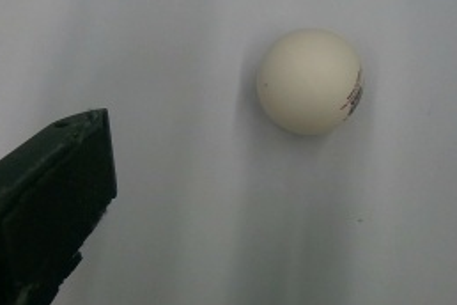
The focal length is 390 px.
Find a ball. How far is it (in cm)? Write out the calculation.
Pixel: (310, 80)
Edge pixels: (255, 83), (362, 83)
Size in pixels = 362 - 255 = 107 px
Real size ≈ 3.9 cm
Distance from the camera = focal length * real size / size in pixels = 390 * 3.9 / 107 = 14.2 cm
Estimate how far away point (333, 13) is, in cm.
17.9
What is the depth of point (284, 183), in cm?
16.5
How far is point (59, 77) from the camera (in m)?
0.18
